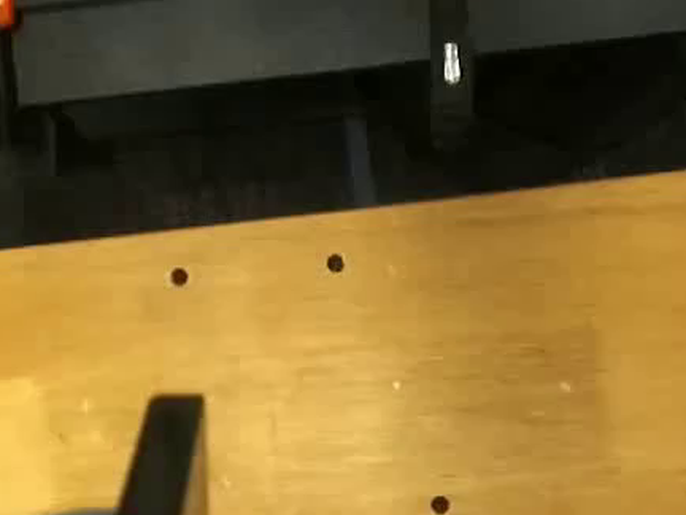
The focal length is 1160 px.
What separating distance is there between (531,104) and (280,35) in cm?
72.4

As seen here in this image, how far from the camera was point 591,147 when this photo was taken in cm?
130.1

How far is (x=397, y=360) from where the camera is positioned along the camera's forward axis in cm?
60.0

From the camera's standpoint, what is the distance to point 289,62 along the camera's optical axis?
612mm

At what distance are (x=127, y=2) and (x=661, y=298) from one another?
315 mm

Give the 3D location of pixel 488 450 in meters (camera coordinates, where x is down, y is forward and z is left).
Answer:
(0.098, 0.584, -0.073)

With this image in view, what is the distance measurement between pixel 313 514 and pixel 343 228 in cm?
15.0

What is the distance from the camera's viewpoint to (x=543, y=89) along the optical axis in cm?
129.3

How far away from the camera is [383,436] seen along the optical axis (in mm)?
593

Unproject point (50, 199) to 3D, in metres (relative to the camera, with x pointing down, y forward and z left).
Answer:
(-0.071, 1.449, 0.364)

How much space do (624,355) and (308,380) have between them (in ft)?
0.529

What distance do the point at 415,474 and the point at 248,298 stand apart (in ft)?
0.415

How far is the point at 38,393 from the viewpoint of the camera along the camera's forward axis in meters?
0.623

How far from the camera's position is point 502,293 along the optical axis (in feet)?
1.957

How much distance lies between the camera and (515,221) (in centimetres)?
59.8

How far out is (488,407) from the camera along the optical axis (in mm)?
589

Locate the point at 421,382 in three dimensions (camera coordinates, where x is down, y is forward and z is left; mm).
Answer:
(64, 596, -40)

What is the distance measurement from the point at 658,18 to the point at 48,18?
12.38 inches
